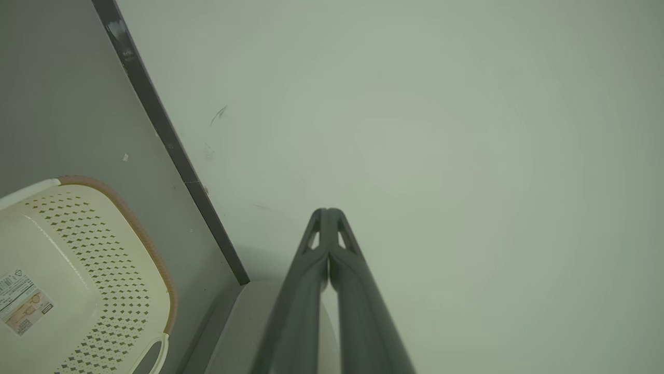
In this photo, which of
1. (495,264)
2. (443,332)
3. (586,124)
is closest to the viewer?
(586,124)

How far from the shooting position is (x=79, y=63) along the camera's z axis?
43.9 cm

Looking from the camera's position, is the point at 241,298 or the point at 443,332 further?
the point at 443,332

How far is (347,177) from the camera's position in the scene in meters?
0.616

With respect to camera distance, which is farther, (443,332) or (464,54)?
(443,332)

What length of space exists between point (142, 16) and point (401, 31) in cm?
50.6

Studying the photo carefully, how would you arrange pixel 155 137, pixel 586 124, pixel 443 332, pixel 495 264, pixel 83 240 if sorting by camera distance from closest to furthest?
pixel 83 240 < pixel 586 124 < pixel 155 137 < pixel 495 264 < pixel 443 332

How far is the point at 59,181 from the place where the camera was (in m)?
0.279

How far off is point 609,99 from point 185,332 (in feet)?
3.437

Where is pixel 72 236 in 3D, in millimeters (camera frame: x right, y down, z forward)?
(-407, 90, 375)

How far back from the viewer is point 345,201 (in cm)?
65.2

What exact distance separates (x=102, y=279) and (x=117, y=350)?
11.8cm

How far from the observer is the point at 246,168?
0.637 metres

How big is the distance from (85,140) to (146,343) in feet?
1.217

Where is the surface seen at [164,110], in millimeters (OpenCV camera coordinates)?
(-390, -160, 579)

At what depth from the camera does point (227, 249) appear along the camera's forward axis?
2.615ft

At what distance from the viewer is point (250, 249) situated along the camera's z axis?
0.792 meters

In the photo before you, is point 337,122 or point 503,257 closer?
point 337,122

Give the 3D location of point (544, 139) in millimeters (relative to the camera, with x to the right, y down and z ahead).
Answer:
(428, -78, 494)

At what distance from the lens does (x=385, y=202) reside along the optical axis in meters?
0.639

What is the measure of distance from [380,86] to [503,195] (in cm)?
37.6

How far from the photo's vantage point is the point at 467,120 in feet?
1.651

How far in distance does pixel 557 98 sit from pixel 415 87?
26.3 centimetres
